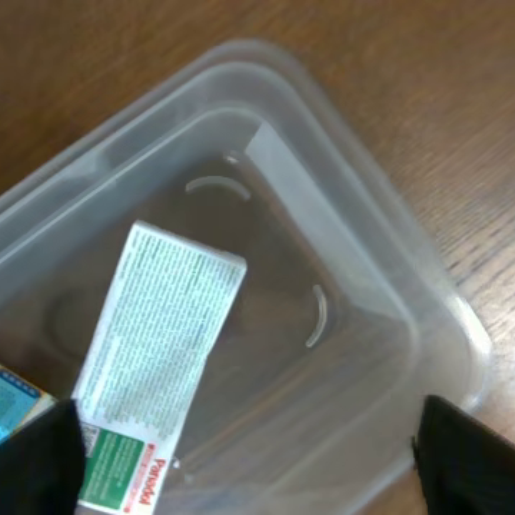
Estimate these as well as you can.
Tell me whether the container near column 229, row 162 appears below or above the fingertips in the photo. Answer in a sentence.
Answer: In the photo, the container near column 229, row 162 is above the fingertips.
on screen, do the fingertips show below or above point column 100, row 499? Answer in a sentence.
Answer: In the 2D image, the fingertips are above point column 100, row 499.
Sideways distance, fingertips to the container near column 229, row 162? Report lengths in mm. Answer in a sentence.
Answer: The TCP must translate sideways to align with the container near column 229, row 162, by 12 millimeters left.
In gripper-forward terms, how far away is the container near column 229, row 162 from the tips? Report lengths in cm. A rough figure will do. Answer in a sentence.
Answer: Along where the gripper points, the separation between its tips and the container near column 229, row 162 is 16 centimeters.
